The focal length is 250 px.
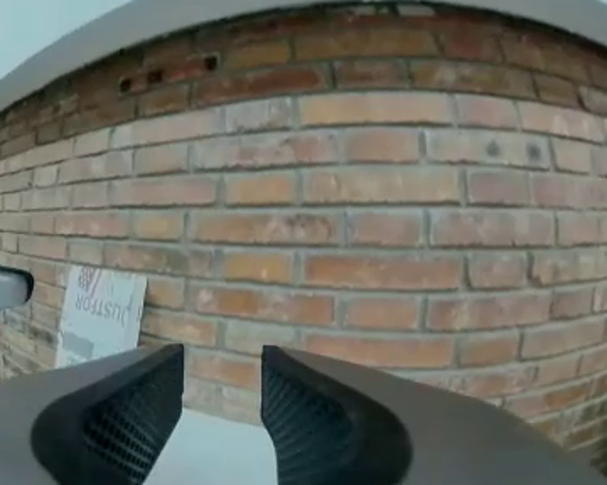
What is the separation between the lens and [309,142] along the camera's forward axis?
14.60 inches

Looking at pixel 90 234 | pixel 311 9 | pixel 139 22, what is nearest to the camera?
pixel 139 22

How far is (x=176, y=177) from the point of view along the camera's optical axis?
380 millimetres

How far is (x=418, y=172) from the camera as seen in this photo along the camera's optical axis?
368 millimetres

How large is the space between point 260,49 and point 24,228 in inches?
28.32

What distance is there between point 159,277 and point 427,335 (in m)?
0.438

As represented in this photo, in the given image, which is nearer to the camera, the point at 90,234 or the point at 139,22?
the point at 139,22

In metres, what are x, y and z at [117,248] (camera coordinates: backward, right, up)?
(-0.391, -0.343, -0.016)

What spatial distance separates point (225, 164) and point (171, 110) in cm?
15.5

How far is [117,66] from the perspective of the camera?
0.372 meters

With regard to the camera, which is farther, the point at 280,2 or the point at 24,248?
the point at 24,248

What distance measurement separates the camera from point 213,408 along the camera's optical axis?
0.391 meters

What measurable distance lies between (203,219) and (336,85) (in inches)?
11.78

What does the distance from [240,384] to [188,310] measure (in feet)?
0.501

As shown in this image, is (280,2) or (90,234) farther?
(90,234)

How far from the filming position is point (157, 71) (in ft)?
1.217

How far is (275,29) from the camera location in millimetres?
358

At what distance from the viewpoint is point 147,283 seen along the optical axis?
0.390 meters

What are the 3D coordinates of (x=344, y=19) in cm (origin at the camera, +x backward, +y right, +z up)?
(-35.3, 9.3, 36.6)

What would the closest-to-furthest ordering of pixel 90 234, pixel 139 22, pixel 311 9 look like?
pixel 139 22, pixel 311 9, pixel 90 234

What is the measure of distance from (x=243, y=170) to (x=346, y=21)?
0.312 meters

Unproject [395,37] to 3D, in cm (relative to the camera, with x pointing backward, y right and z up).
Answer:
(-35.4, 17.0, 32.2)

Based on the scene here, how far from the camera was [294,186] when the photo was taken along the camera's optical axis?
0.375m
